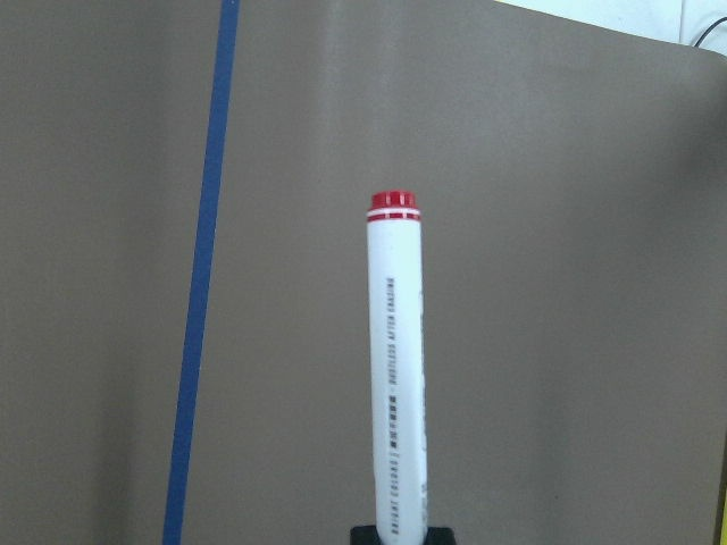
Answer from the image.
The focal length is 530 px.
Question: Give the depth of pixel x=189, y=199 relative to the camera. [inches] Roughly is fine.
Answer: Approx. 12 in.

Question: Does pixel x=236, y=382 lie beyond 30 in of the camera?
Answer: No.

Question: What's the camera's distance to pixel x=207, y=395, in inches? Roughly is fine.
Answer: Approx. 12 in.

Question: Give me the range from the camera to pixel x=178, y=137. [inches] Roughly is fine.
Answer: Approx. 12 in.

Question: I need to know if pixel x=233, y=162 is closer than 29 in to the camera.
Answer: Yes.

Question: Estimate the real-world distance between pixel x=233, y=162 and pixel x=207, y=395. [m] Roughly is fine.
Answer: Approx. 0.14 m.

